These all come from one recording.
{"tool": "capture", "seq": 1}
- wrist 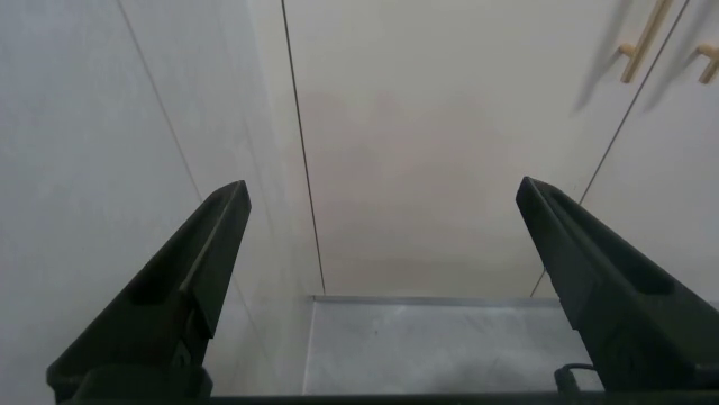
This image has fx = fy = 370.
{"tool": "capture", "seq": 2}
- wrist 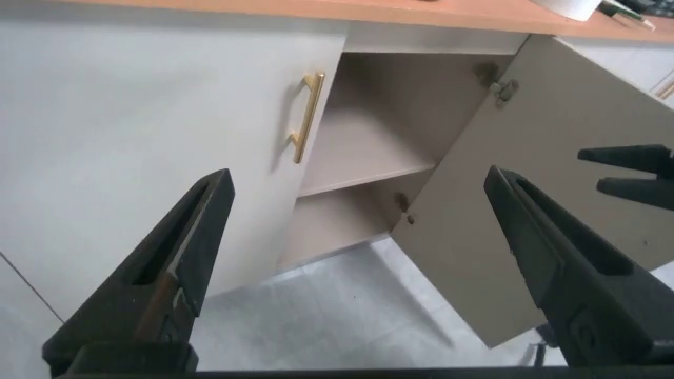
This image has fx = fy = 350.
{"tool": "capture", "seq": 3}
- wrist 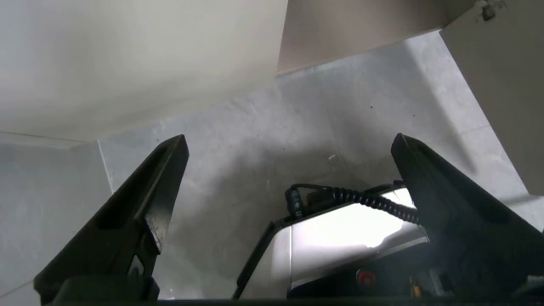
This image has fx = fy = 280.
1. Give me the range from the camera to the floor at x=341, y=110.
67.7cm
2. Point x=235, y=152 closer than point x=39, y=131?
No
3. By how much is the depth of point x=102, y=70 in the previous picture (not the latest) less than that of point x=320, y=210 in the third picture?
16.5cm
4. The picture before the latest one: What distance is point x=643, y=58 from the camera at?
81.6cm
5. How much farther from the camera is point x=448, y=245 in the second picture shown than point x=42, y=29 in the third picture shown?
67.3cm
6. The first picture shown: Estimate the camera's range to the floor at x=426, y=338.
76.3cm
